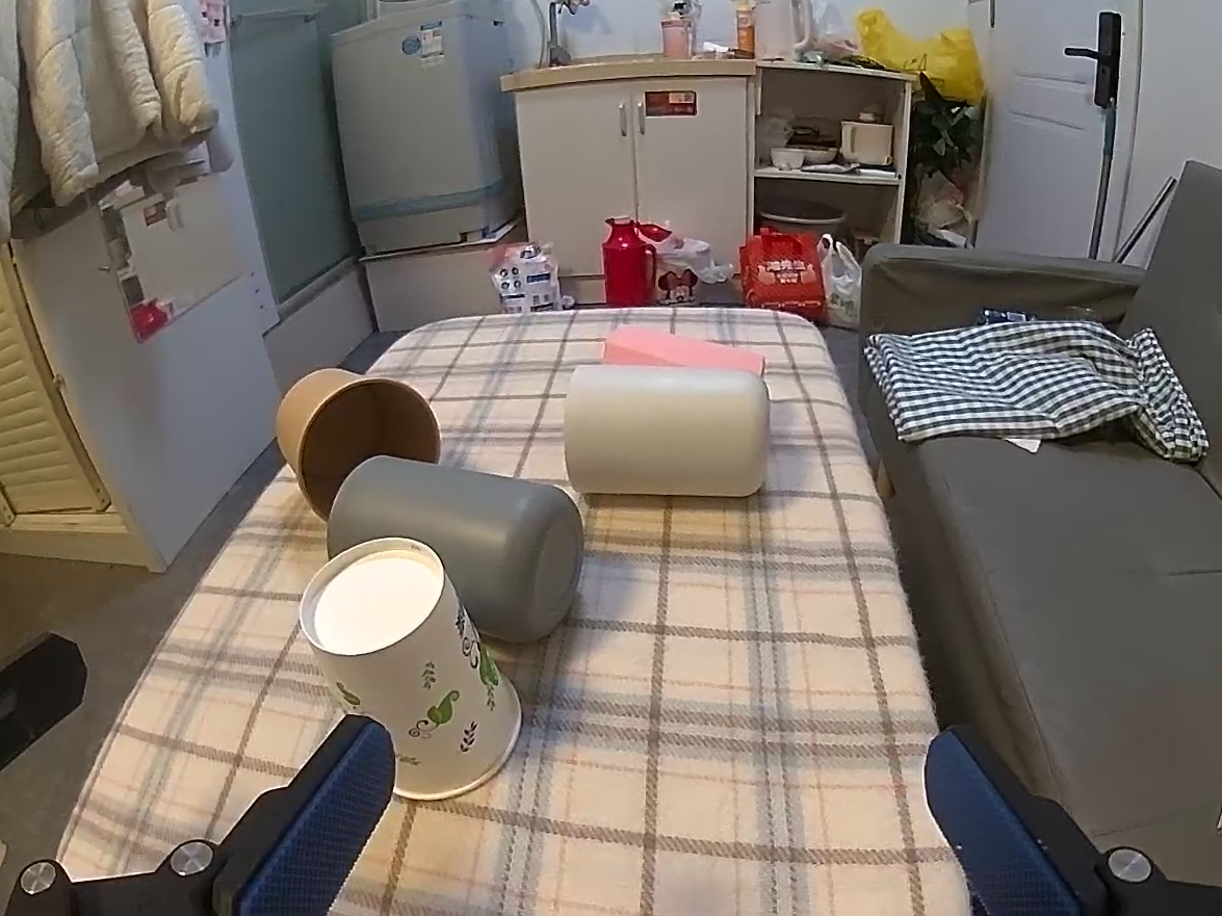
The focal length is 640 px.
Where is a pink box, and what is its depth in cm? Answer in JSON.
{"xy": [630, 345], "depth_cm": 37.1}
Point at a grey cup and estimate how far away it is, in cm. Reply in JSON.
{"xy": [503, 538], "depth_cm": 23.8}
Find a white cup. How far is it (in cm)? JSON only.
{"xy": [393, 640], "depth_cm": 18.0}
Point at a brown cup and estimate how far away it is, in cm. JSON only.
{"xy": [364, 411], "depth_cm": 37.2}
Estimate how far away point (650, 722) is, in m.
0.248
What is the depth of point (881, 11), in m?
1.506
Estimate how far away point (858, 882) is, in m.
0.191
